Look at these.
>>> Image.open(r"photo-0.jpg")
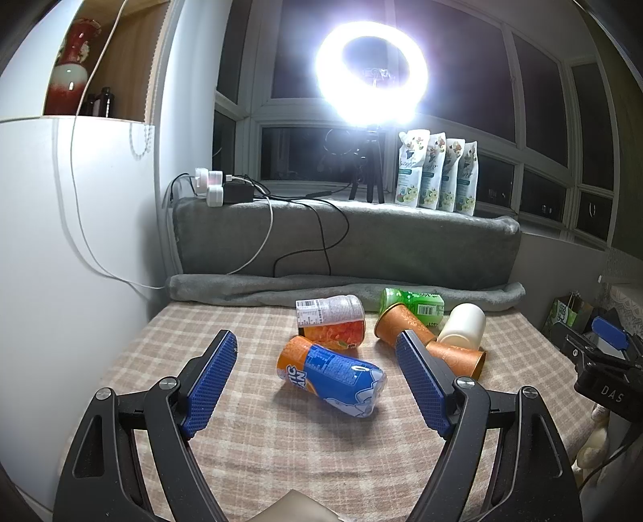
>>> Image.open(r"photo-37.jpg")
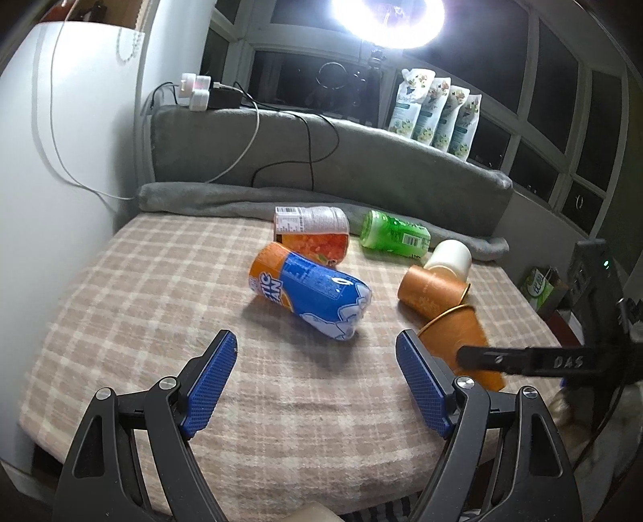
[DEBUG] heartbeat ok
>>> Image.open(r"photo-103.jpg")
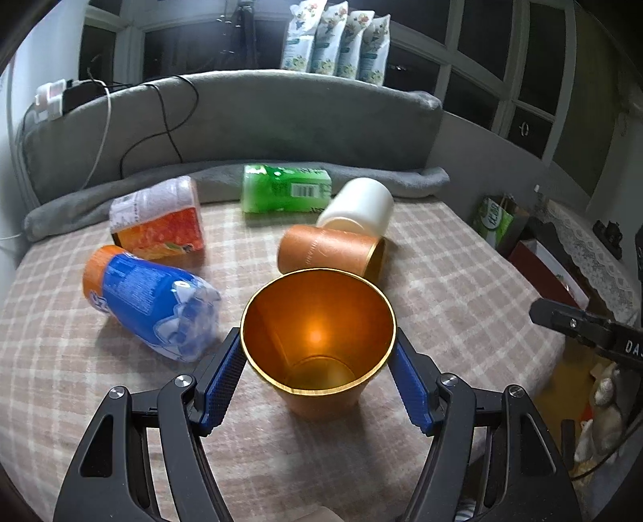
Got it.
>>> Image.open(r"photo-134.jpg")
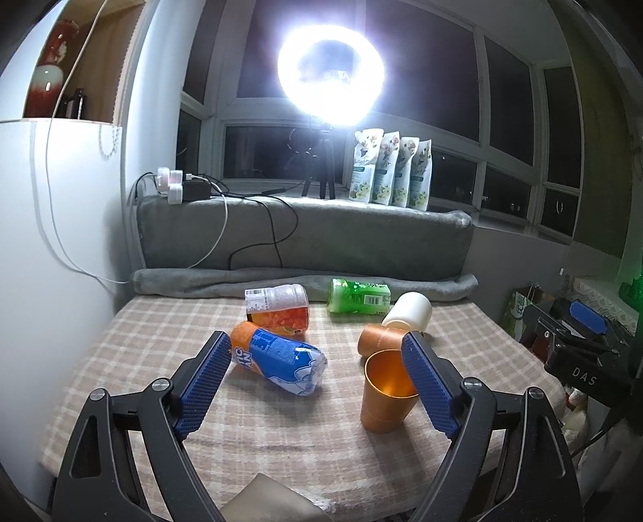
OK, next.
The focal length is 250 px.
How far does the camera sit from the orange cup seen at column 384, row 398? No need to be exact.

roughly 205mm

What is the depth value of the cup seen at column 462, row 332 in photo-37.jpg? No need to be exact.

roughly 182mm

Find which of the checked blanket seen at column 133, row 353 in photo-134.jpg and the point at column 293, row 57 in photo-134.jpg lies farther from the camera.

the point at column 293, row 57 in photo-134.jpg

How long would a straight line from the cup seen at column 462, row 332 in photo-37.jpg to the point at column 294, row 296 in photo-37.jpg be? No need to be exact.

roughly 164mm

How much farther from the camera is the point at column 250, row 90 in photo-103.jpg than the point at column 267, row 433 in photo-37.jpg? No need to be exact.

126mm

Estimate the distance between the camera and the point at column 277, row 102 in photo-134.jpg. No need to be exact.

roughly 1036mm

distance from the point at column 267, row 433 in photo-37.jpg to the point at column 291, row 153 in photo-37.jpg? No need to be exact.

roughly 433mm

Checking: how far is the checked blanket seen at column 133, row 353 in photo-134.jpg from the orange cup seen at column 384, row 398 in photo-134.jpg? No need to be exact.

roughly 374mm

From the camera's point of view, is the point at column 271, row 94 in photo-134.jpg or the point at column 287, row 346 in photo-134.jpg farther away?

the point at column 271, row 94 in photo-134.jpg

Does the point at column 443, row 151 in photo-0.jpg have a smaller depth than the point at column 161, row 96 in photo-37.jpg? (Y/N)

N

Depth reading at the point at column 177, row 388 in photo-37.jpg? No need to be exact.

roughly 69mm

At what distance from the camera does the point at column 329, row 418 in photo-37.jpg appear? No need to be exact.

roughly 187mm

